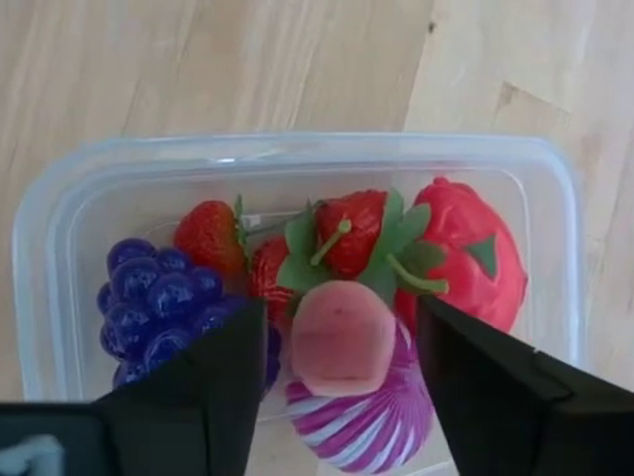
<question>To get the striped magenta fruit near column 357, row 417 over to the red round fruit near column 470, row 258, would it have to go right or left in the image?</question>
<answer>right</answer>
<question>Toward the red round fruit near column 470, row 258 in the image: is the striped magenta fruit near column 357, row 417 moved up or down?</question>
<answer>up</answer>
